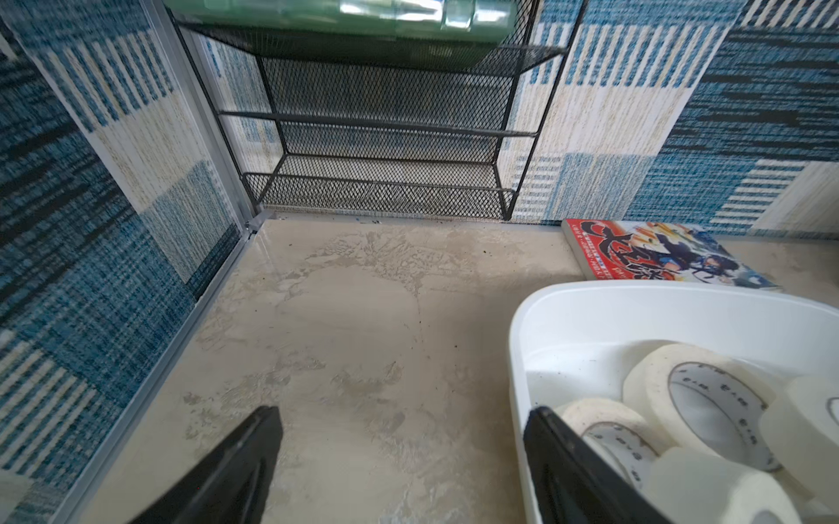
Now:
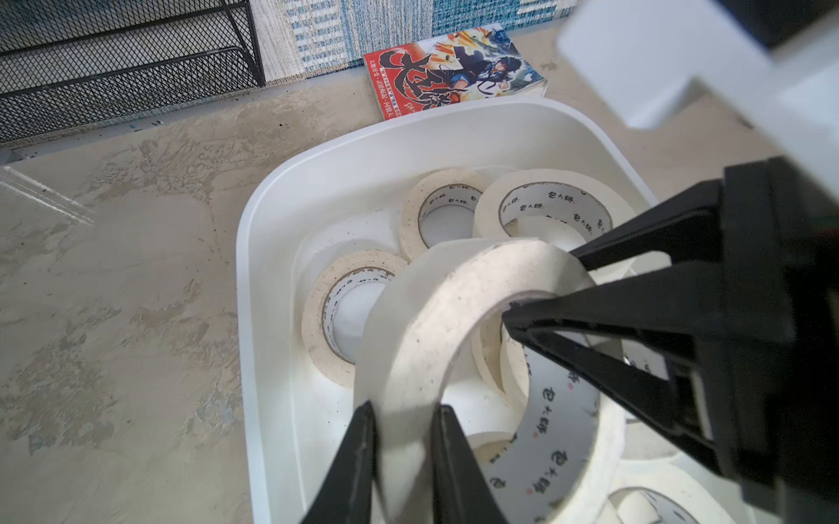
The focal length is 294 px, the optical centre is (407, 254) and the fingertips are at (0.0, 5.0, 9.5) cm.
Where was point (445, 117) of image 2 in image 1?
[695, 293]
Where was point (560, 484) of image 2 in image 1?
out of view
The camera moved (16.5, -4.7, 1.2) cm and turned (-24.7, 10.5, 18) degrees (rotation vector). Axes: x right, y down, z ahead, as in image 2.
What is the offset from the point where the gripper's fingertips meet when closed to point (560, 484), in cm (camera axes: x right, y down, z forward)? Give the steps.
In image 1: out of view, so can't triangulate
Depth ≈ 11.0 cm
Right of the camera ≈ 5.8 cm
Down from the camera ≈ 8.1 cm
From the fingertips = (right, down, depth) - fingertips = (5.8, 8.1, 11.0) - (0.0, 5.0, 9.5) = (5.8, 3.1, 1.5) cm
Between the fingers? no
